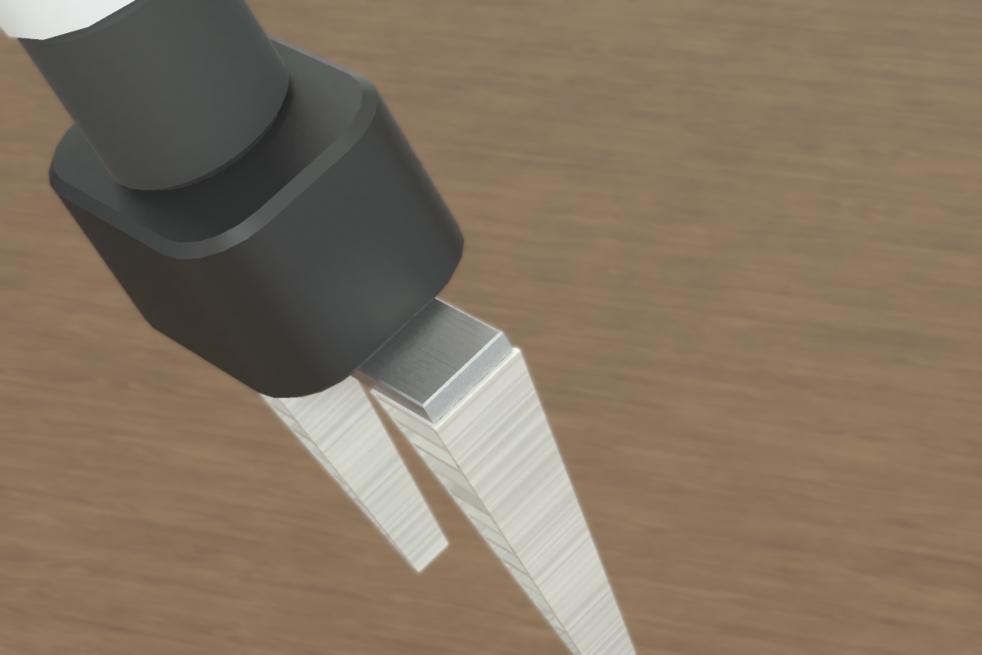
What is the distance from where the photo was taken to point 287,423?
776 mm

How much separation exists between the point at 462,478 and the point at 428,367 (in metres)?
0.03

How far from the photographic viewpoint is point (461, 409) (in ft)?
2.15

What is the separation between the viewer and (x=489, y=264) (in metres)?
2.96

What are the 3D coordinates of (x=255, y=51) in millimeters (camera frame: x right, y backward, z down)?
(-49, -655, -57)

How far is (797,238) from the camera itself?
9.657 feet

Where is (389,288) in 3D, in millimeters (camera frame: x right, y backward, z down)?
(-21, -665, -8)

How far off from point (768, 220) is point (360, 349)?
233.3 centimetres

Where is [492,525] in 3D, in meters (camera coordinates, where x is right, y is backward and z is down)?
(0.000, -0.690, 0.043)

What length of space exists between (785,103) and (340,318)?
254.6 centimetres

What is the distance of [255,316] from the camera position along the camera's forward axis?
0.65 m

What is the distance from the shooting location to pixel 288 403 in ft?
2.49

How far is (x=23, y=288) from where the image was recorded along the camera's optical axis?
300.2 cm

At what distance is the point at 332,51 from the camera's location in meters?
3.37

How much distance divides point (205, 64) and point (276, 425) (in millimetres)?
2121

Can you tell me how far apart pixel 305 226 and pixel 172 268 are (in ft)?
0.10

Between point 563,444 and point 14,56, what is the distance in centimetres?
102.9

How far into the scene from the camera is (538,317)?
9.411 feet

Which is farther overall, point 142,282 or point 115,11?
point 142,282
